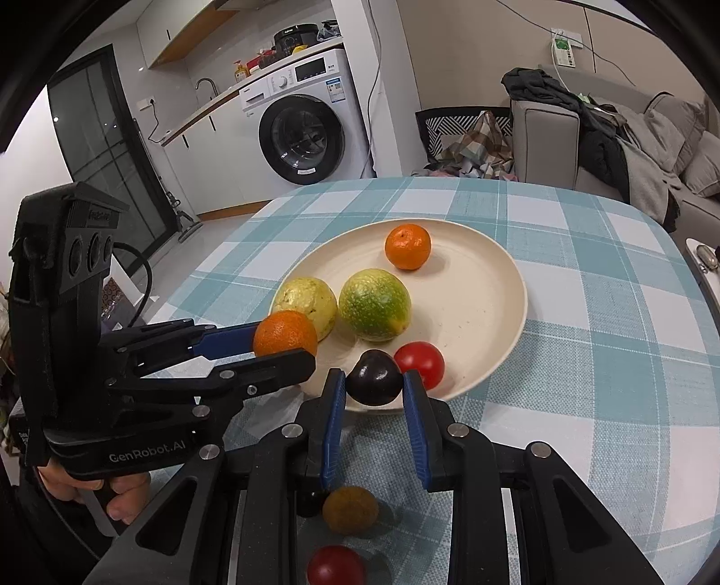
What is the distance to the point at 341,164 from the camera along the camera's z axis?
1.129 m

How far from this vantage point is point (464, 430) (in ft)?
0.256

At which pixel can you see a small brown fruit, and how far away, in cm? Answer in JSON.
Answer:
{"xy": [350, 510], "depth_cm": 10.6}

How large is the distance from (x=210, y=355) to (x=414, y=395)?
13.3 centimetres

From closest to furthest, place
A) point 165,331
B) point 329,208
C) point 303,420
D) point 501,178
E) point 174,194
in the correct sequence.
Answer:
point 303,420, point 165,331, point 329,208, point 501,178, point 174,194

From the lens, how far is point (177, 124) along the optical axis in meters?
1.449

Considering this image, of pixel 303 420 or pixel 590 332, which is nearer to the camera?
pixel 303 420

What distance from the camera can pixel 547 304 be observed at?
0.190 metres

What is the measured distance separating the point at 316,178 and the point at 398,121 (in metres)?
0.465

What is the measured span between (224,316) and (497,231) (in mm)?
309

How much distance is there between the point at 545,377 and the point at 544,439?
4.3 centimetres

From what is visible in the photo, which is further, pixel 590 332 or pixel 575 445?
pixel 590 332

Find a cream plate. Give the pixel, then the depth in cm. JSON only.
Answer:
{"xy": [495, 288], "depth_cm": 20.3}

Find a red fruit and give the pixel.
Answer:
[335, 564]

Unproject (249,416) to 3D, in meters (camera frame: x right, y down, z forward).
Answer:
(-0.092, 0.078, 0.180)

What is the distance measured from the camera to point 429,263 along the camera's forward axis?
24.5 centimetres

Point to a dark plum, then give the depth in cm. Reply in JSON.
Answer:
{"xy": [374, 377], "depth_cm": 11.7}

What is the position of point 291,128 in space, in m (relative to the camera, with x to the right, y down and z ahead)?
(-0.426, -0.948, 1.160)

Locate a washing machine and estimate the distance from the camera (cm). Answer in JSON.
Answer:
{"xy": [306, 131], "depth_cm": 126.0}

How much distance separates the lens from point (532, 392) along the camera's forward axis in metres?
0.148

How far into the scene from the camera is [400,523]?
11.5cm

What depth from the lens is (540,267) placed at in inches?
8.62

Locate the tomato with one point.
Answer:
[420, 363]
